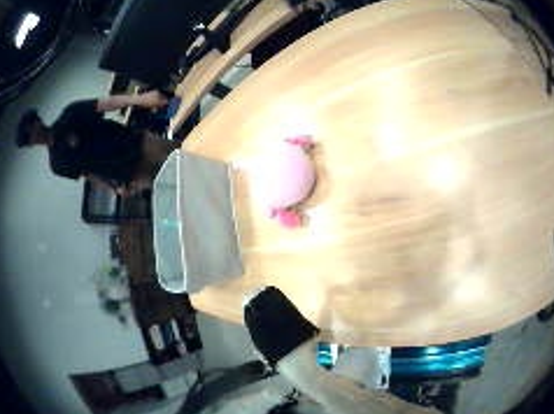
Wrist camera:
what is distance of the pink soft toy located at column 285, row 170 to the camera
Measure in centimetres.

27.6 cm.

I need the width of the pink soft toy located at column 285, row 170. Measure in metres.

0.099 m.

